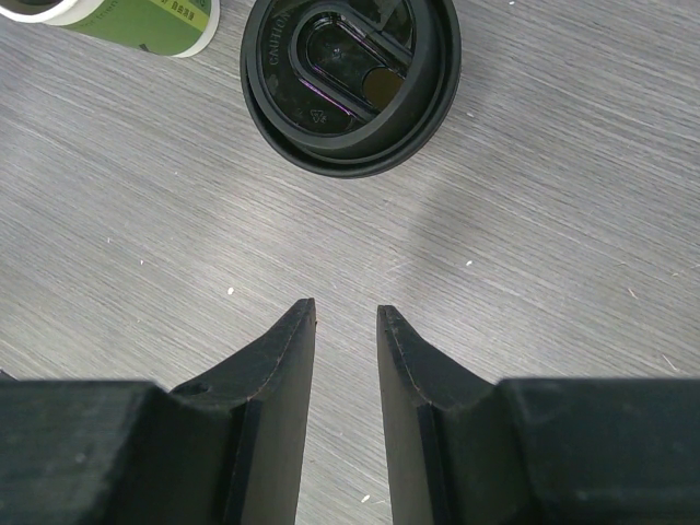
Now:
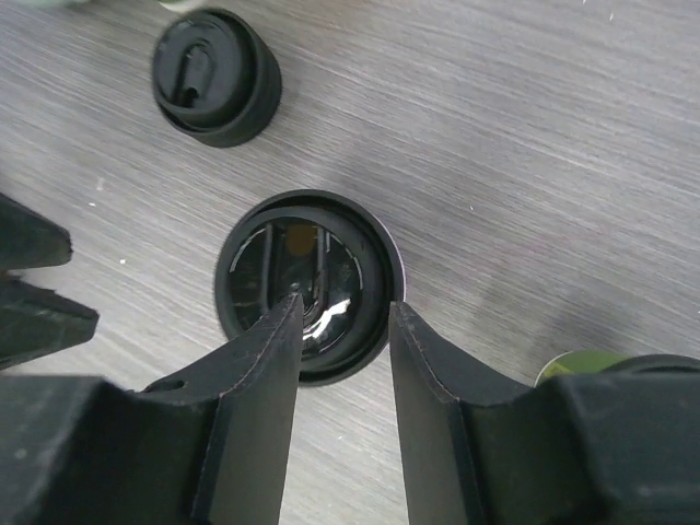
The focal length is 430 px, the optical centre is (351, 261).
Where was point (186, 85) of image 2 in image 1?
out of view
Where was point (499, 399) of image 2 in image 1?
on the gripper
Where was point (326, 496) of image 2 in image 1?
[168, 229]
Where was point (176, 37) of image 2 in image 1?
out of view
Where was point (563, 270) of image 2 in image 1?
out of view
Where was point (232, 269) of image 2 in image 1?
moved
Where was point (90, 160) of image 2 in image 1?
out of view
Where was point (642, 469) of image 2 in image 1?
on the gripper
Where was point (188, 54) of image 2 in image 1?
out of view
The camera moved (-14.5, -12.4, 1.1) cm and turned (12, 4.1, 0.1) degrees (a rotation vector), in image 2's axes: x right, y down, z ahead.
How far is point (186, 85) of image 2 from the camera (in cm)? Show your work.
Same point in image 1: out of view, so can't triangulate
Depth ≈ 29.4 cm
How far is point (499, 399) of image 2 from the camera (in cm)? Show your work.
Same point in image 1: it moves with the camera, so can't triangulate
Depth ≈ 6.8 cm
